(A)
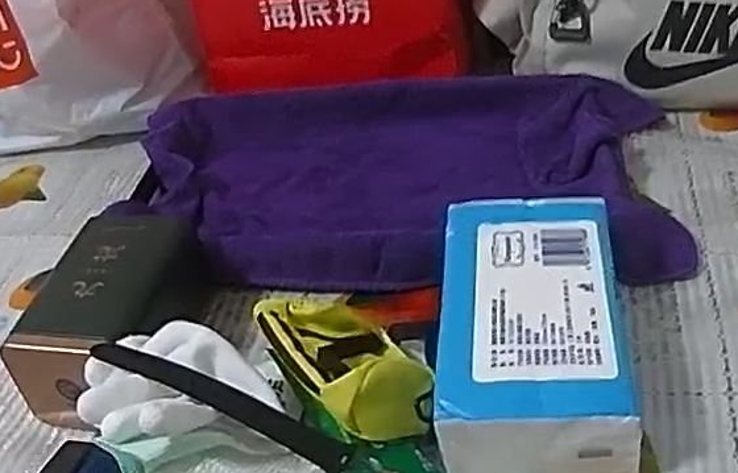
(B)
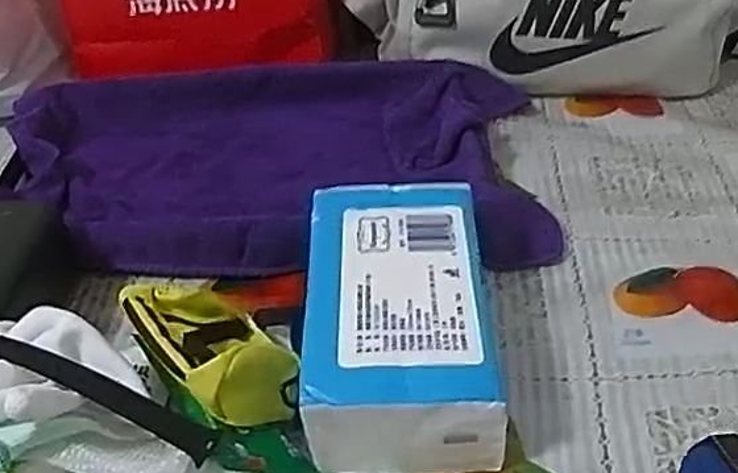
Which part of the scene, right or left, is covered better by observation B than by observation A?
right
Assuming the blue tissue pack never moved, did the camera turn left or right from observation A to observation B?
right
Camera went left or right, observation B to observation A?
left
